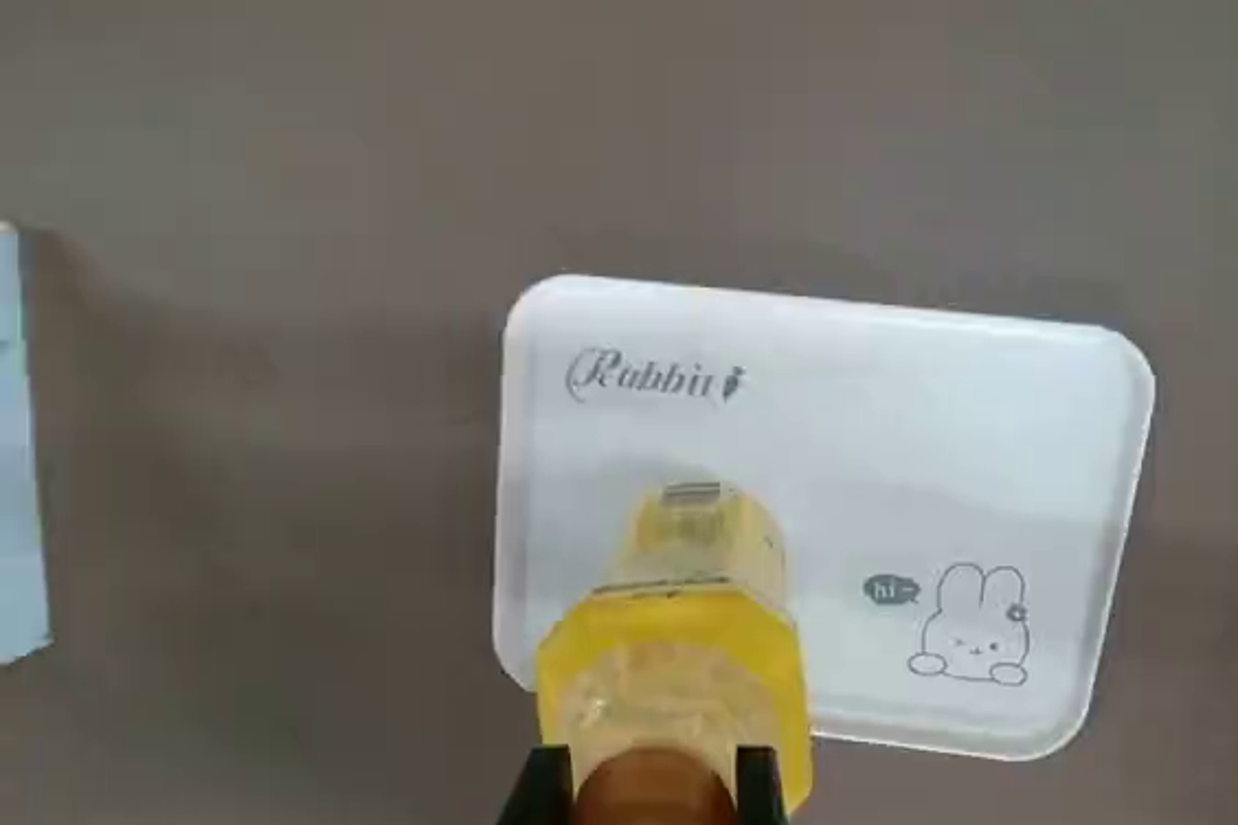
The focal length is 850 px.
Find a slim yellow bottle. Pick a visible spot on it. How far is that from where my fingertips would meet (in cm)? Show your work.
Where the fingertips would meet: at (658, 782), depth ≈ 15.6 cm
Slim yellow bottle: at (674, 668), depth ≈ 17.0 cm
Ahead = object depth − fingertip depth = 17.0 − 15.6 = 1.4 cm
Right of the fingertips ≈ 0.2 cm
Down from the fingertips ≈ -1.8 cm
Distance = √(ahead² + right² + down²) = √(1.4² + 0.2² + (-1.8)²) = 2.3 cm
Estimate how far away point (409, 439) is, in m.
0.44
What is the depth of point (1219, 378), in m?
0.39
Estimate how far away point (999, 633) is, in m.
0.43
